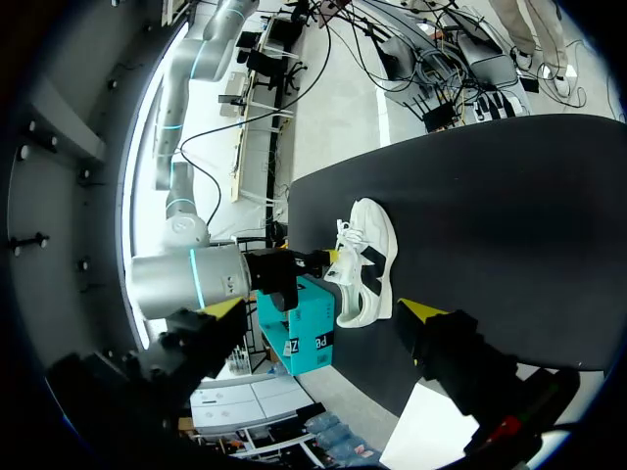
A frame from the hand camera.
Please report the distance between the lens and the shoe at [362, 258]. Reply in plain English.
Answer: The shoe at [362, 258] appears at a camera distance of 1.4 feet.
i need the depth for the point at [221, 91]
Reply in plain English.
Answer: The distance between the lens and the point at [221, 91] is 9.3 feet.
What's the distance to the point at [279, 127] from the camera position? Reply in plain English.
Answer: Relative to the camera, the point at [279, 127] sits at a depth of 10.9 feet.
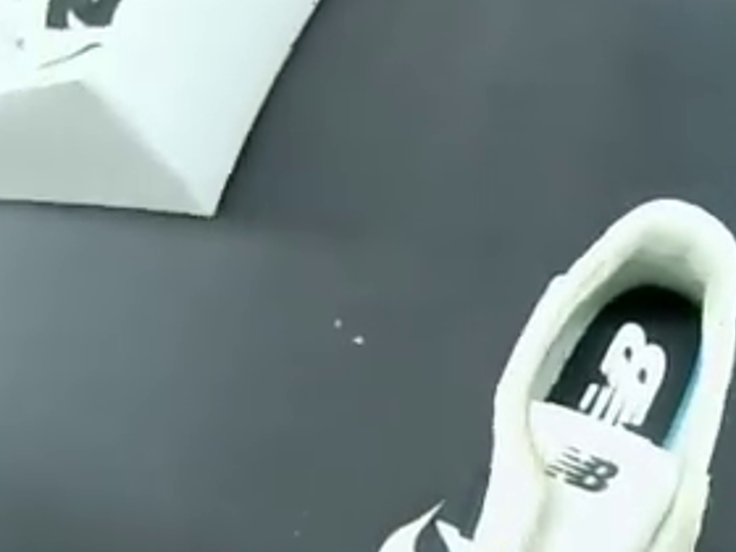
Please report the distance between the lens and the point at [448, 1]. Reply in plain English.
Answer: The point at [448, 1] appears at a camera distance of 1.2 feet.
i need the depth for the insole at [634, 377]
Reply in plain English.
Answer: The distance between the lens and the insole at [634, 377] is 0.7 feet.
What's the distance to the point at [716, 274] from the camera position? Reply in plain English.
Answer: Relative to the camera, the point at [716, 274] sits at a depth of 0.5 feet.
